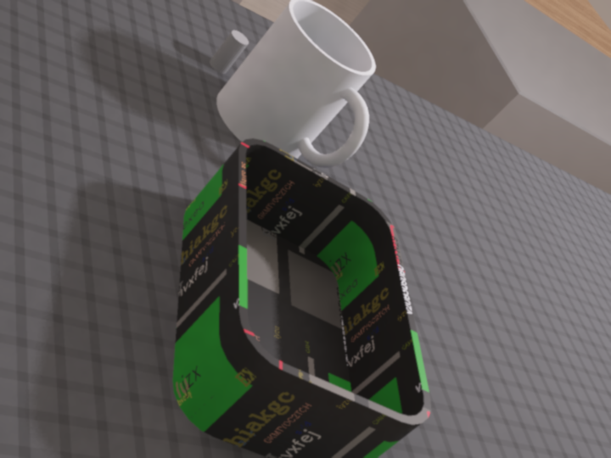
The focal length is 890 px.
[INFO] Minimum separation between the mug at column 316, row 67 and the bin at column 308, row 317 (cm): 6.1
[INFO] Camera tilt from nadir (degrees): 60
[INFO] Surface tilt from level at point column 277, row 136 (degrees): 90
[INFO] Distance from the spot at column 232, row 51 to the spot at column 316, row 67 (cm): 10.4
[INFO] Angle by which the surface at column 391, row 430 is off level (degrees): 90
